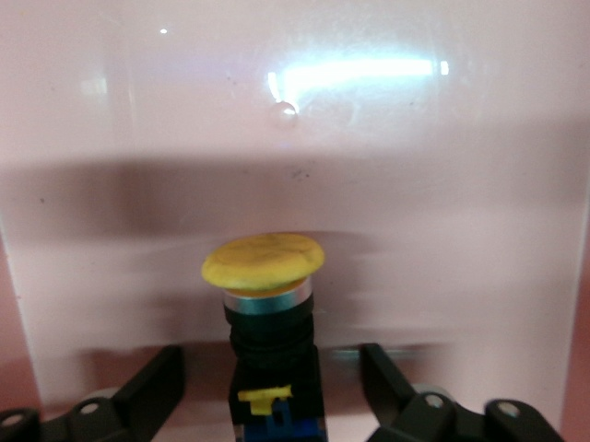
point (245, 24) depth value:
4.5 inches.
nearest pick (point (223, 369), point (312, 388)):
Point (312, 388).
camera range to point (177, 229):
5.1 inches.
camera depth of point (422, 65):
4.6 inches.
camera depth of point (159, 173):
4.9 inches.
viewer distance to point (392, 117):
4.7 inches.
